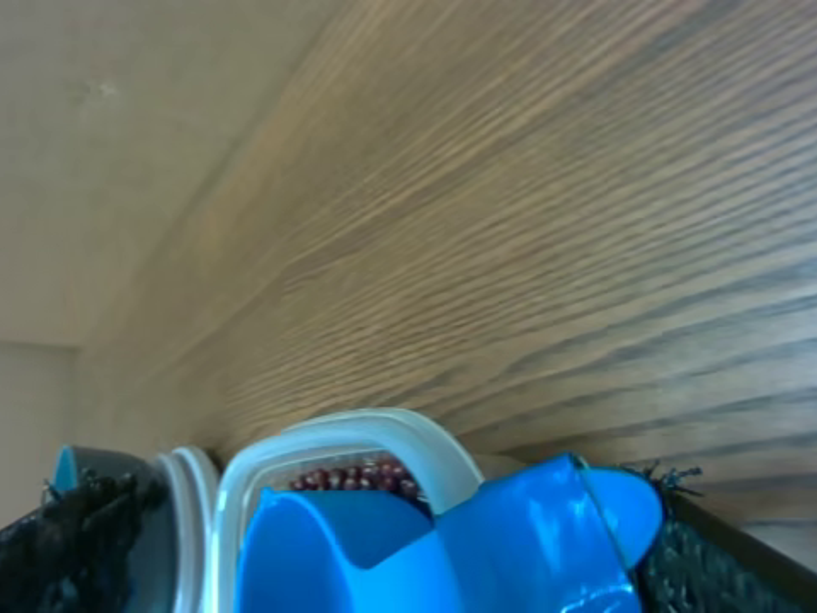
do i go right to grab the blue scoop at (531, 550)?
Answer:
yes
